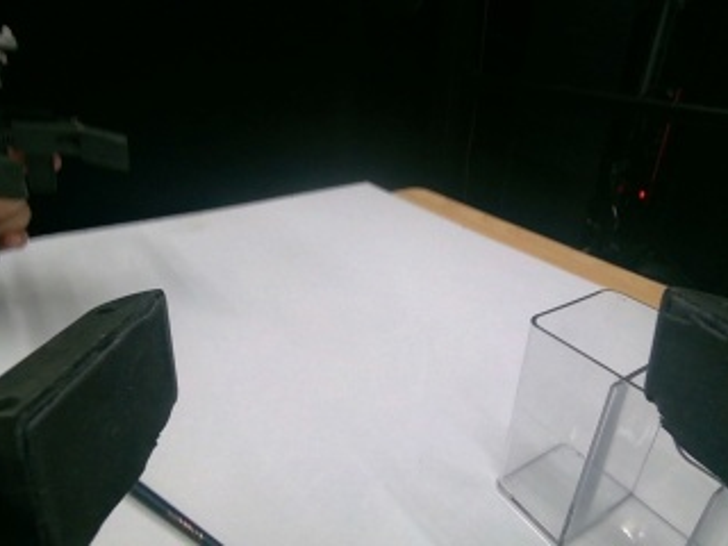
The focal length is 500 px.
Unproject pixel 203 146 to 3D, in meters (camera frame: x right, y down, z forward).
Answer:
(-0.328, -0.259, 1.011)

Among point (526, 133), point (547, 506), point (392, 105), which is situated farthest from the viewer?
point (526, 133)

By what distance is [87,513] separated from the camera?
0.06 m

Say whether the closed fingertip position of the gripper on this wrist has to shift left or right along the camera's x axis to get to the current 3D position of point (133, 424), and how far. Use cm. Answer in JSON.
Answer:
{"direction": "left", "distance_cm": 4.2}

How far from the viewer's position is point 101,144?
0.36 metres

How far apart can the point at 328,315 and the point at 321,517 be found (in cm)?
18.4

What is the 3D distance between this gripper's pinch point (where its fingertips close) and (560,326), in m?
0.14

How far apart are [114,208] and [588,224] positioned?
140.5cm

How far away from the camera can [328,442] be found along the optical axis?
0.28 m

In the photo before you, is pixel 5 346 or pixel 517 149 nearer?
pixel 5 346

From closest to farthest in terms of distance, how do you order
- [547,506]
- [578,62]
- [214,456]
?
[547,506] < [214,456] < [578,62]

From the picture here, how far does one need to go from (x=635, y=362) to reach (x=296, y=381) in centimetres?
19.9

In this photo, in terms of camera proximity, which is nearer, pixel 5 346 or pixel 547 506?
pixel 547 506

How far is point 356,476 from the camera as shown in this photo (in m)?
0.26

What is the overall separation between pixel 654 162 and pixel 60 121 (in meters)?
2.00

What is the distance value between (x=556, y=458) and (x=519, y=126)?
157.7 cm

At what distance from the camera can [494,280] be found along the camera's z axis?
464 millimetres

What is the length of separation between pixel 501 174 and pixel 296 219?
1.25m

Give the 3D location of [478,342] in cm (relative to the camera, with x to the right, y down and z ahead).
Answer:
(8.7, 5.2, 37.3)

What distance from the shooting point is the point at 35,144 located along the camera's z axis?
348 millimetres

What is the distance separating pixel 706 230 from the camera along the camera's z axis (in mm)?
1613

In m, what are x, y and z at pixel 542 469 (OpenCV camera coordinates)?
(0.083, 0.091, 0.228)

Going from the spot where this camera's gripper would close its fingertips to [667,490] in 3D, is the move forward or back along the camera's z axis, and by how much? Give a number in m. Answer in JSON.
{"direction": "forward", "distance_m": 0.061}

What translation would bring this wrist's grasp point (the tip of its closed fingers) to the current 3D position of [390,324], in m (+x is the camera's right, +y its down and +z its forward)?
(0.012, 0.034, 0.281)

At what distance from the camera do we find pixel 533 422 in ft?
0.74

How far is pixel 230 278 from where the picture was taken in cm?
45.1

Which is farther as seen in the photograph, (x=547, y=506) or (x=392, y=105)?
(x=392, y=105)
